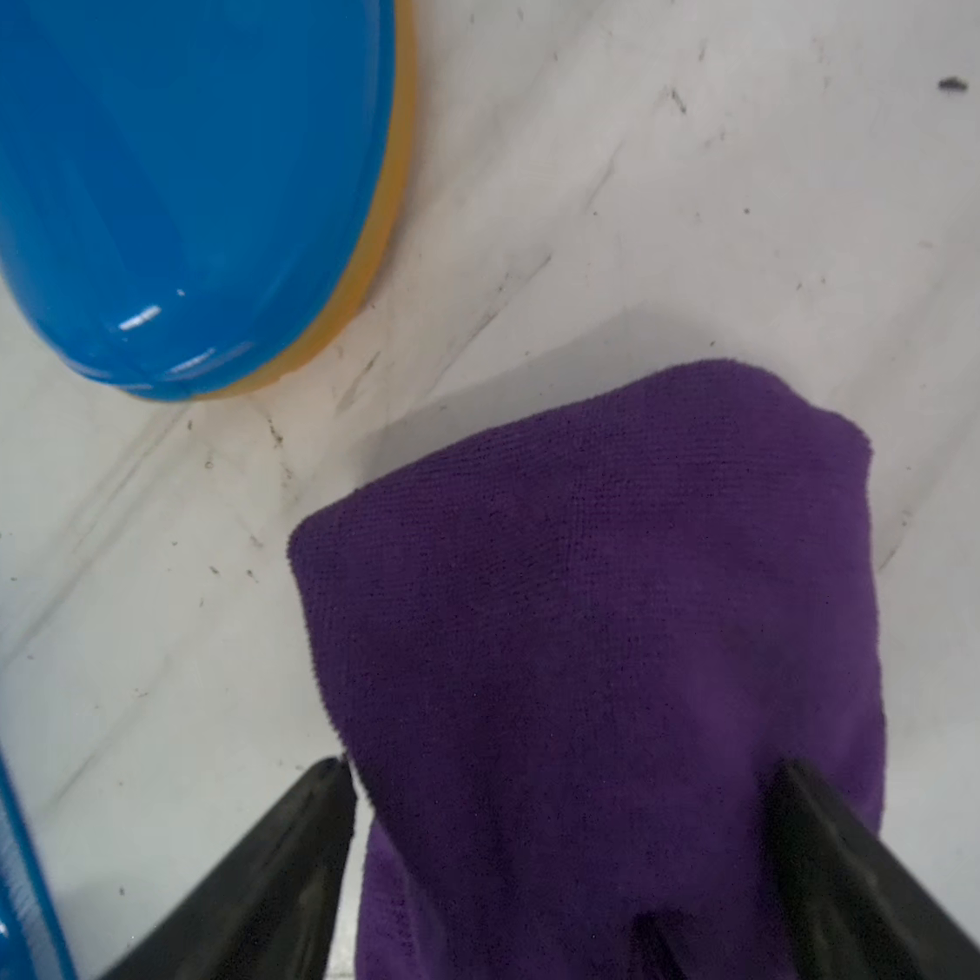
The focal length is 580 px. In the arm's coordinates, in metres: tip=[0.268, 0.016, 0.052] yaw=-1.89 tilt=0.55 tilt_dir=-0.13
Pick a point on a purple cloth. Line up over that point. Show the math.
Purple cloth: pixel (588, 601)
Going straight down, the gripper lands at: (607, 715)
Offset right in the picture ≈ -0.001 m
Offset up in the picture ≈ 0.029 m
Picture right, in the arm's axes = (cos(yaw), sin(yaw)) = (cos(-1.89), sin(-1.89)) = (-0.314, -0.949)
Picture up, in the arm's axes = (-sin(yaw), cos(yaw)) = (0.949, -0.314)
Move = offset right × picture right + offset up × picture up = -0.001 × (-0.314, -0.949) + 0.029 × (0.949, -0.314) = (0.028, -0.008) m
Target = tip + move = (0.268, 0.016) + (0.028, -0.008) = (0.296, 0.008) m
Distance to move = √(0.028² + (-0.008)²) = 0.029 m
Lined up before moving (within 0.02 m)? 0.029 ≥ 0.02, so no
